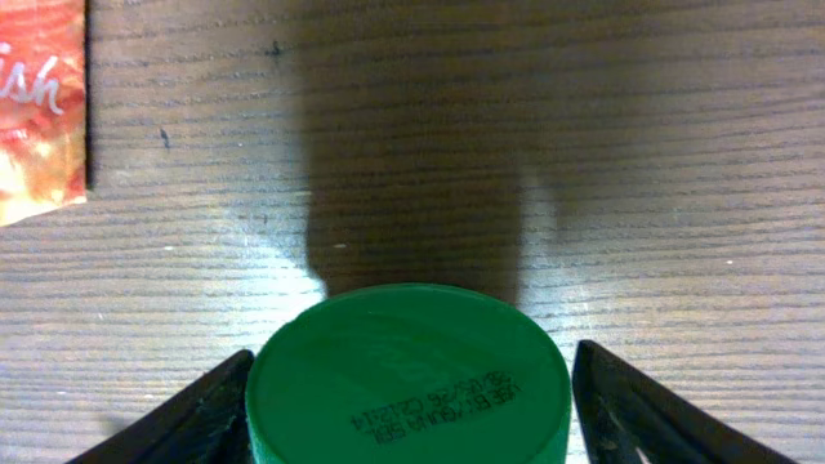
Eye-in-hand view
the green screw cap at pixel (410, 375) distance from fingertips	1.4 centimeters
